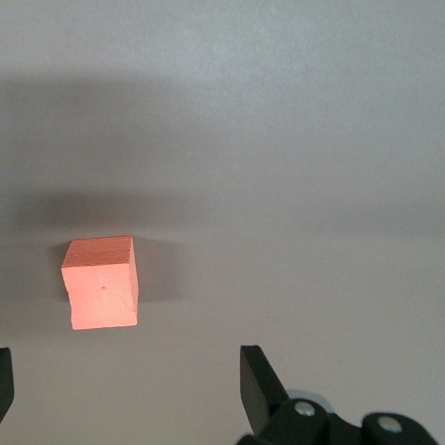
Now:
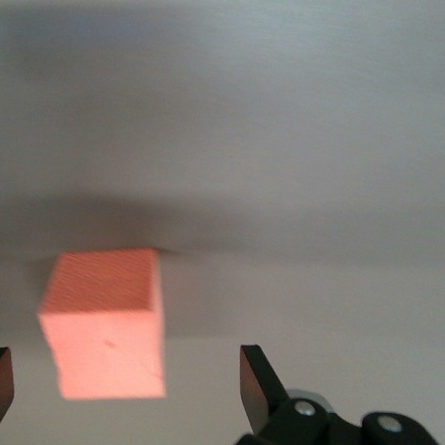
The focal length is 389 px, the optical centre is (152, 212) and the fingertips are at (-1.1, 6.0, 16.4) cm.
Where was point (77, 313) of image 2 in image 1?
[83, 266]
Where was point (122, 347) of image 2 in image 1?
[110, 289]
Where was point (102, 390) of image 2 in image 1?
[97, 321]
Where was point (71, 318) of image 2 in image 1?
[79, 269]
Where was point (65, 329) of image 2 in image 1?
[75, 277]
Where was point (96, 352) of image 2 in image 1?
[94, 293]
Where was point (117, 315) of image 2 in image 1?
[108, 267]
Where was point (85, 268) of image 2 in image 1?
[87, 246]
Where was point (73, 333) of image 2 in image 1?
[80, 280]
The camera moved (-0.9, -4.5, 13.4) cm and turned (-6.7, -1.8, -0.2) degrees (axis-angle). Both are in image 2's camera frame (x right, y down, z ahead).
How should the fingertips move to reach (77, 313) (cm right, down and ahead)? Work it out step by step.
Match in image 1: (83, 266)
Lens distortion: small
With the camera's turn undone = (83, 266) rotated by (6.7, 1.8, 0.2) degrees = (96, 220)
Parallax in y = 220 - 313 = -93 px
Pixels from centre = 220 - 212 = 8 px
Depth = (focal length * move down - pixels from centre * move ahead) / parallax = (389 * (-4.5) - 8 * 13.4) / (-93) = (-1750.5 - 107.2) / (-93) = -1857.7 / (-93) = 20.0 cm
Right of the camera = (x - centre x) * depth / focal length = (77 - 152) * 20.0 / 389 = -3.9 cm
Down from the camera = (y - centre y) * depth / focal length = (313 - 212) * 20.0 / 389 = 5.2 cm
From the fingertips = (right, down, depth) - fingertips = (-3.9, 5.2, 20.0) - (-1.1, 6.0, 16.4) = (-2.8, -0.8, 3.6) cm
Between the fingers? no
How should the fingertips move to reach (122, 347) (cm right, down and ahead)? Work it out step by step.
Match in image 1: (110, 289)
Lens distortion: small
With the camera's turn undone = (110, 289) rotated by (6.7, 1.8, 0.2) degrees = (123, 242)
Parallax in y = 242 - 347 = -105 px
Pixels from centre = 242 - 212 = 30 px
Depth = (focal length * move down - pixels from centre * move ahead) / parallax = (389 * (-4.5) - 30 * 13.4) / (-105) = (-1750.5 - 402) / (-105) = -2152.5 / (-105) = 20.5 cm
Right of the camera = (x - centre x) * depth / focal length = (122 - 152) * 20.5 / 389 = -1.6 cm
Down from the camera = (y - centre y) * depth / focal length = (347 - 212) * 20.5 / 389 = 7.1 cm
From the fingertips = (right, down, depth) - fingertips = (-1.6, 7.1, 20.5) - (-1.1, 6.0, 16.4) = (-0.5, 1.1, 4.1) cm
Between the fingers? no
